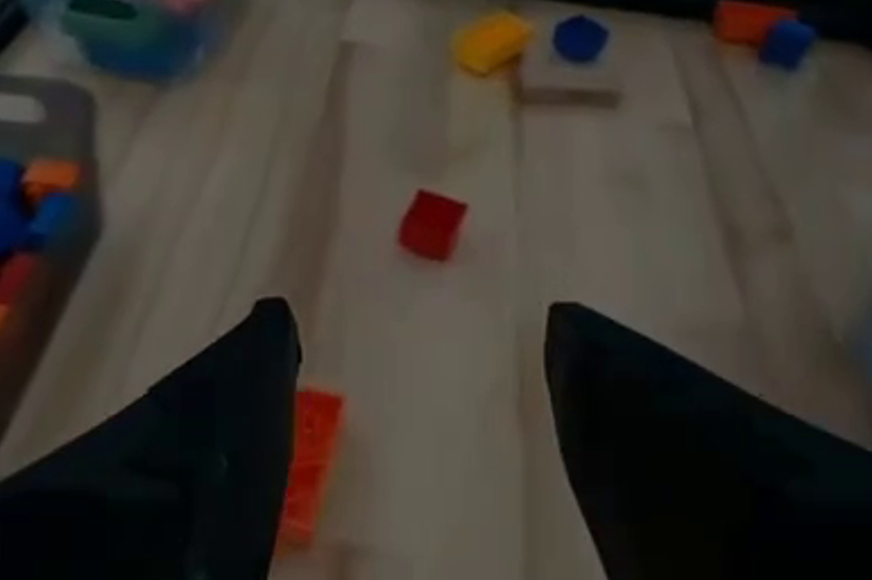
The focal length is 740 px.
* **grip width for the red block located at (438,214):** 0.031 m.
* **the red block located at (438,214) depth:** 0.430 m.
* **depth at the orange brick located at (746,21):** 0.641 m.
